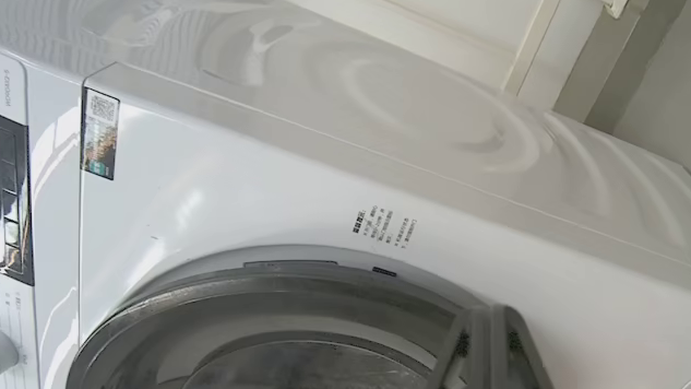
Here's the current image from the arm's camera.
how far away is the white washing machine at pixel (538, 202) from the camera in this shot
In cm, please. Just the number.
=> 51.0
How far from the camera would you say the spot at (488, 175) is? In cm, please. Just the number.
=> 53.4
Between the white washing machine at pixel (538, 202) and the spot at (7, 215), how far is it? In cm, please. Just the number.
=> 46.5
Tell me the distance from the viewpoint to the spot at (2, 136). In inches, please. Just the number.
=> 19.0
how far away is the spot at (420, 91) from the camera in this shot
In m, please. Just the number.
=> 0.756
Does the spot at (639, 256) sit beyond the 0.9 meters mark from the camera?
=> No.
